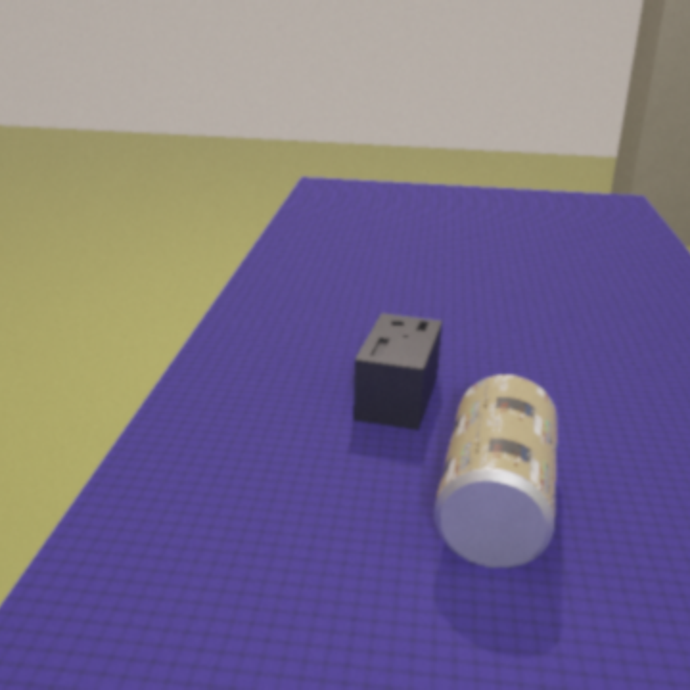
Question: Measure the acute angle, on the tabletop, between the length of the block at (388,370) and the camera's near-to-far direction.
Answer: about 14 degrees

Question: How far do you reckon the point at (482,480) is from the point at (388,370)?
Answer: about 16cm

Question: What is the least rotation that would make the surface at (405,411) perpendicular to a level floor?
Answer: about 0 degrees

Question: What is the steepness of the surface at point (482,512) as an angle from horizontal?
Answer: about 90 degrees

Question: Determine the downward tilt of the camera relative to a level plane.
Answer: about 26 degrees

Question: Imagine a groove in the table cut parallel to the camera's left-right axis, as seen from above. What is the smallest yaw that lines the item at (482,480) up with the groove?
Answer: about 76 degrees

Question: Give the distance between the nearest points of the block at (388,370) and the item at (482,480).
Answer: about 4cm

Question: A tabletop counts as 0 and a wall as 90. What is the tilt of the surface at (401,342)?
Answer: about 0 degrees

